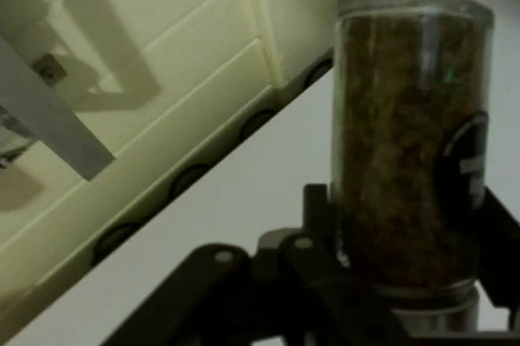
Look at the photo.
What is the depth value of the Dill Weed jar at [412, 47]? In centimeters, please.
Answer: Roughly 13.1 centimeters
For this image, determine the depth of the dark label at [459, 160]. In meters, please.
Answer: Roughly 0.136 meters
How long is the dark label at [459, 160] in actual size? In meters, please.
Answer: Roughly 0.024 meters
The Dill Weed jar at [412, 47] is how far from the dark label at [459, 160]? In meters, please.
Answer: Roughly 0.032 meters
